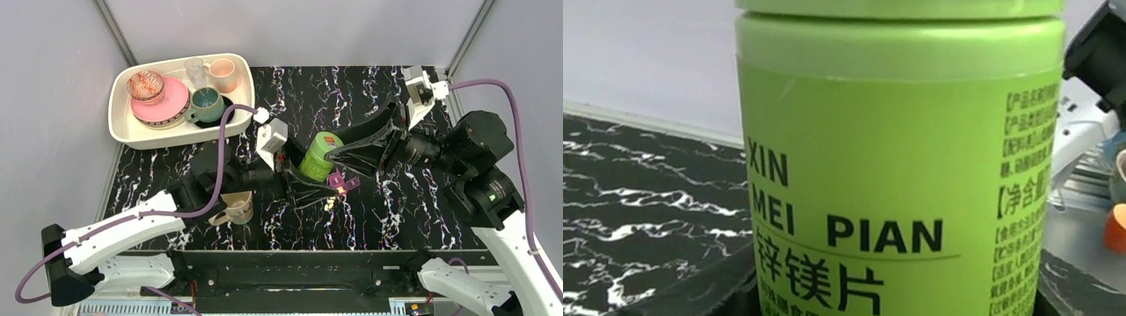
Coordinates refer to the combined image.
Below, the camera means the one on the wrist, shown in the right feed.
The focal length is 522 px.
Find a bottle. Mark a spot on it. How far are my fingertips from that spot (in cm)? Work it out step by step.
Where the fingertips would meet: pixel (897, 224), depth ~ 14.9 cm
Bottle: pixel (902, 166), depth ~ 6.6 cm
Ahead = object depth - fingertip depth = 6.6 - 14.9 = -8.3 cm
Right of the fingertips ~ 0.2 cm
Down from the fingertips ~ -1.8 cm
Straight-line distance = sqrt(ahead**2 + right**2 + down**2) = sqrt((-8.3)**2 + 0.2**2 + (-1.8)**2) = 8.5 cm
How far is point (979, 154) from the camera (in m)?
0.068
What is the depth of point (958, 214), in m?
0.070
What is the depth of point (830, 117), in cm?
6.6
